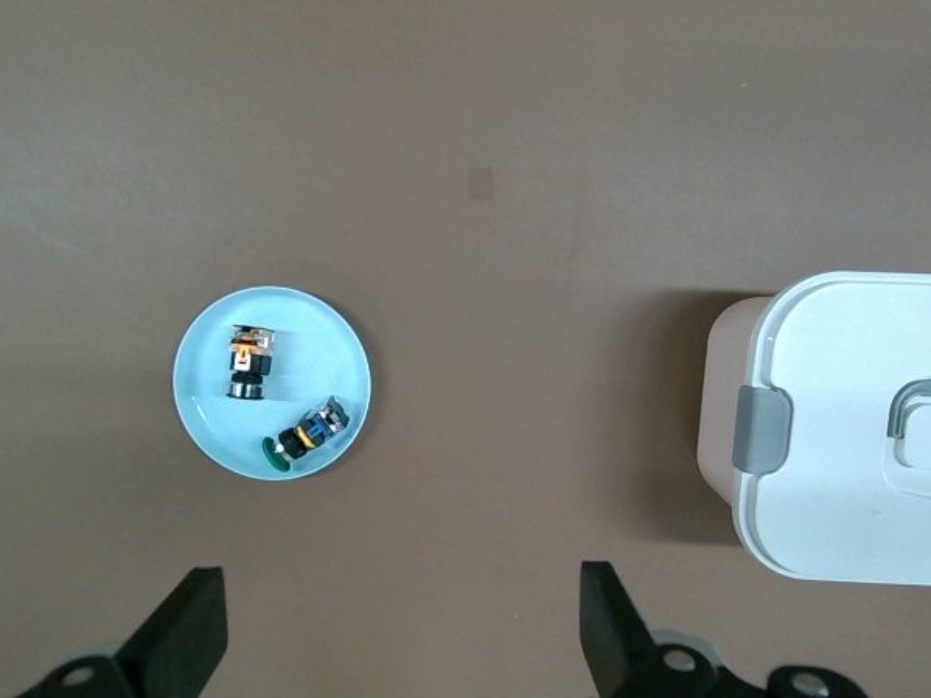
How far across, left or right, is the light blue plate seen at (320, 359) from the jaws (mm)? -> From here, 109 millimeters to the left.
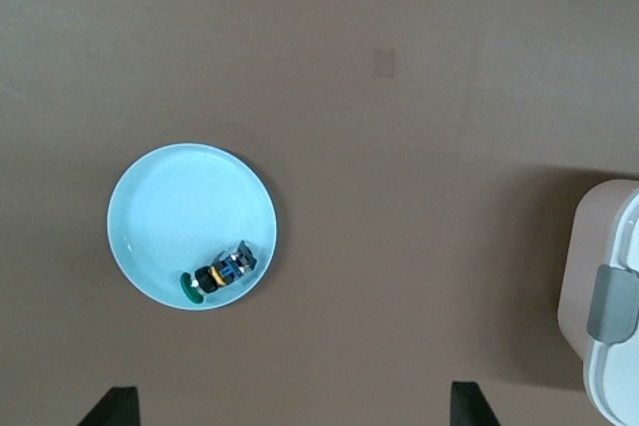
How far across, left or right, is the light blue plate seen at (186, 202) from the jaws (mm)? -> From here, 151 millimeters to the left.
